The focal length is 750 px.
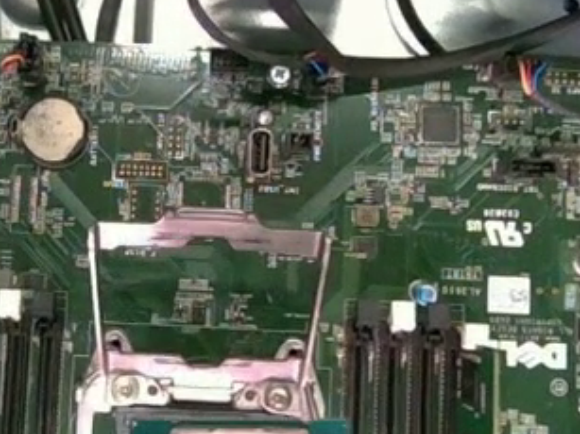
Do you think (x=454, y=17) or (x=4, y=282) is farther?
(x=454, y=17)

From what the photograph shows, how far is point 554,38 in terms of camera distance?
0.781ft

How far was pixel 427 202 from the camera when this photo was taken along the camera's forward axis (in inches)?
9.58

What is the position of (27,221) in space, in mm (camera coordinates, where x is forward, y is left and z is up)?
(229, 83, -2)

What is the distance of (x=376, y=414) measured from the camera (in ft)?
0.766

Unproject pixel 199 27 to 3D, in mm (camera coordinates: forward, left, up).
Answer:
(253, 31, 65)

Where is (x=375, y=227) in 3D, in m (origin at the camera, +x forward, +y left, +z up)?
(0.241, -0.026, -0.003)

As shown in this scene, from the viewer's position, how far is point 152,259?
232 mm

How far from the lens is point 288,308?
0.774 feet

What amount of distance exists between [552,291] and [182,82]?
0.439 feet

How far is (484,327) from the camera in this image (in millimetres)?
221

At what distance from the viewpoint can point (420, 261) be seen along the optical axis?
9.52 inches

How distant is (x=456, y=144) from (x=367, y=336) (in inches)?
2.73

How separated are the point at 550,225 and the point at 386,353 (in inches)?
2.63

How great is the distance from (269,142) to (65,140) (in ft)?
0.208

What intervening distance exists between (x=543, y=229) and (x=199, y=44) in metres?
0.127

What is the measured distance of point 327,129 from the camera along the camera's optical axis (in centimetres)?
24.2

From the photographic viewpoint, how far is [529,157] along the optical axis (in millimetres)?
245

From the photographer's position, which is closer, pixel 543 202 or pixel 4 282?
pixel 4 282

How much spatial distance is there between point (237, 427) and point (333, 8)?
0.515 feet
